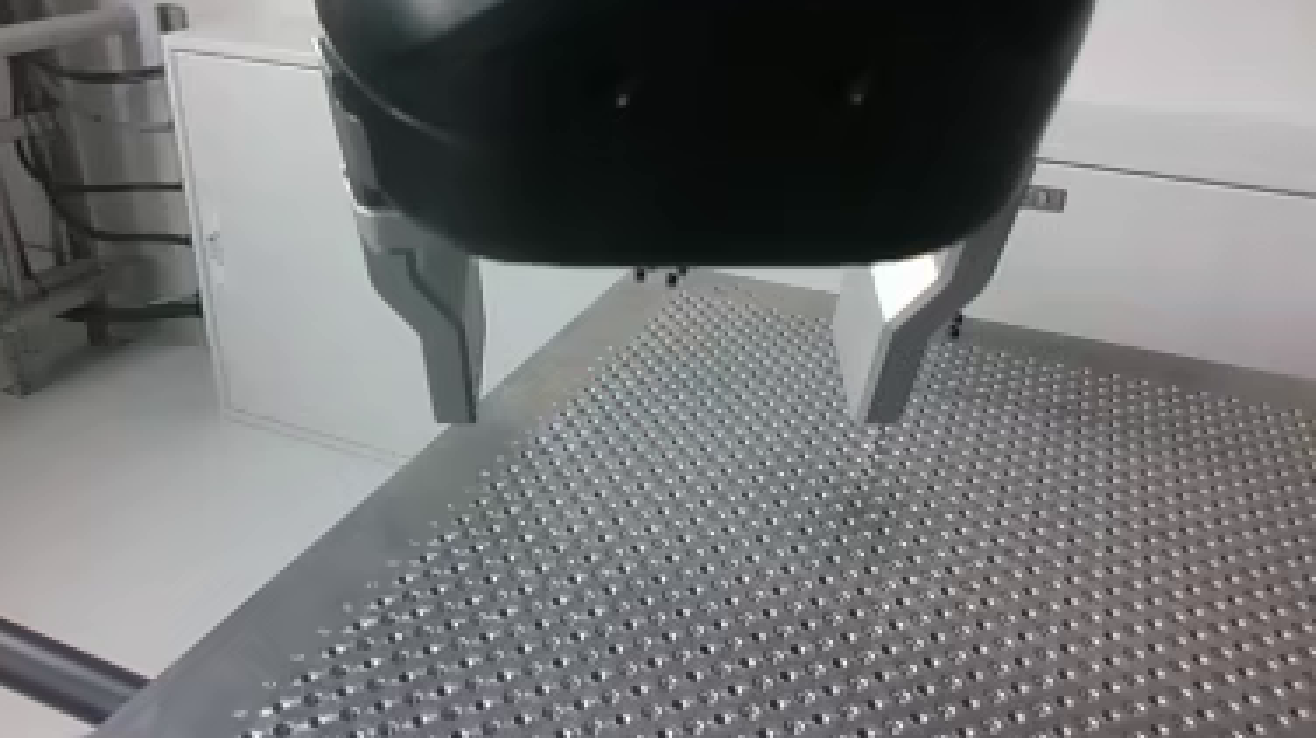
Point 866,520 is 0.0 centimetres above the table.
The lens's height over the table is 35.9 centimetres.
